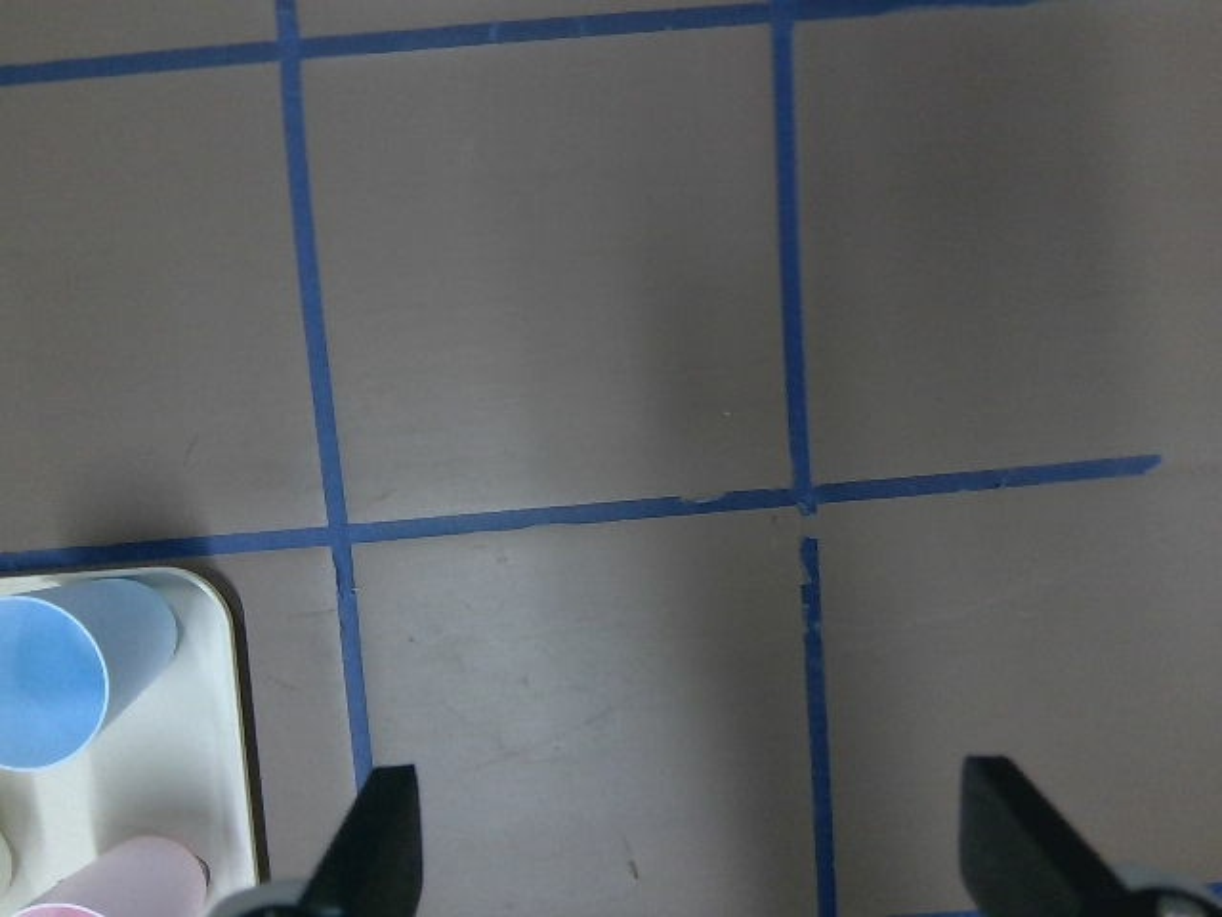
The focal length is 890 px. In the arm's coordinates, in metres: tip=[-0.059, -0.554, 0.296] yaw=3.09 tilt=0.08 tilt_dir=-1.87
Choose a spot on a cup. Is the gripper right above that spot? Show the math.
Cup: at (58, 688)
Going straight down, the gripper lands at: (635, 550)
Offset right in the picture ~ -0.272 m
Offset up in the picture ~ -0.051 m
Picture right, in the arm's axes = (cos(yaw), sin(yaw)) = (cos(3.09), sin(3.09)) = (-0.999, 0.052)
Picture up, in the arm's axes = (-sin(yaw), cos(yaw)) = (-0.052, -0.999)
Move = offset right * picture right + offset up * picture up = -0.272 * (-0.999, 0.052) + (-0.051) * (-0.052, -0.999) = (0.274, 0.037) m
Goal = tip + move = (-0.059, -0.554) + (0.274, 0.037) = (0.215, -0.517) m
Distance to move = sqrt(0.274**2 + 0.037**2) = 0.276 m
Lined up (within 0.02 m)? 0.276 >= 0.02, so no
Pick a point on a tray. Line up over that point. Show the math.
Tray: at (163, 772)
Going straight down, the gripper lands at: (635, 550)
Offset right in the picture ~ -0.252 m
Offset up in the picture ~ -0.111 m
Picture right, in the arm's axes = (cos(yaw), sin(yaw)) = (cos(3.09), sin(3.09)) = (-0.999, 0.052)
Picture up, in the arm's axes = (-sin(yaw), cos(yaw)) = (-0.052, -0.999)
Move = offset right * picture right + offset up * picture up = -0.252 * (-0.999, 0.052) + (-0.111) * (-0.052, -0.999) = (0.258, 0.098) m
Goal = tip + move = (-0.059, -0.554) + (0.258, 0.098) = (0.199, -0.456) m
Distance to move = sqrt(0.258**2 + 0.098**2) = 0.276 m
Lined up before the move (within 0.02 m)? 0.276 >= 0.02, so no
